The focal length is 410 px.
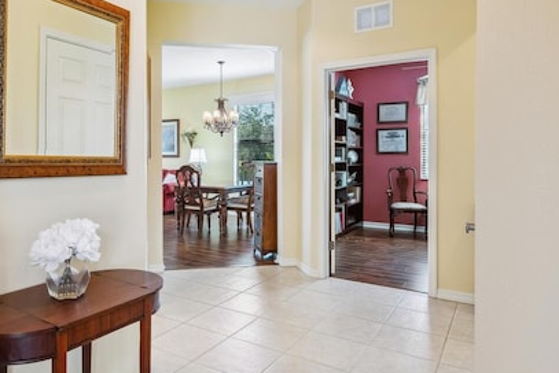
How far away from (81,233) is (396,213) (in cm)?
608

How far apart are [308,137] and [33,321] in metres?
3.40

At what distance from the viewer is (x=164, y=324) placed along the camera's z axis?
9.67 feet

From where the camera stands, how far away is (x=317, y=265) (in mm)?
4269

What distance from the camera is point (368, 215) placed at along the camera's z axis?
7.39 m

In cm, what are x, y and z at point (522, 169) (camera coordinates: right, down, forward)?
(62, -5, 116)

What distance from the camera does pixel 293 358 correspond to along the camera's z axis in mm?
2579

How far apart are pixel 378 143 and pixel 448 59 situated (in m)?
3.57

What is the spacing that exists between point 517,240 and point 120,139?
1534 millimetres

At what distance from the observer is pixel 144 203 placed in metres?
1.99

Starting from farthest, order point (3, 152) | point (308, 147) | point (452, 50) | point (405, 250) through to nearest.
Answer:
point (405, 250), point (308, 147), point (452, 50), point (3, 152)

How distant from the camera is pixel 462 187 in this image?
3.71m

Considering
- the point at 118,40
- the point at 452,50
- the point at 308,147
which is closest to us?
the point at 118,40

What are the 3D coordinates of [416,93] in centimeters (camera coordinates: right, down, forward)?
(216, -151, 686)

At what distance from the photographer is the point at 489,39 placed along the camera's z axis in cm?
123

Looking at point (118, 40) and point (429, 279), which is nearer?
point (118, 40)

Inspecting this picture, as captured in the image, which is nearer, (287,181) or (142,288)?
(142,288)

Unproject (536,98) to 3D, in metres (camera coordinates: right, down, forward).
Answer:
(0.64, -0.23, 1.12)

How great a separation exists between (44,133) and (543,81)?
162 cm

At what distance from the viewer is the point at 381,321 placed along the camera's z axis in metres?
3.23

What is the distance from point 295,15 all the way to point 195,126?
182 inches

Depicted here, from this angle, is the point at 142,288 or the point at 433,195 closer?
the point at 142,288

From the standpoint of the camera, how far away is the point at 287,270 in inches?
175
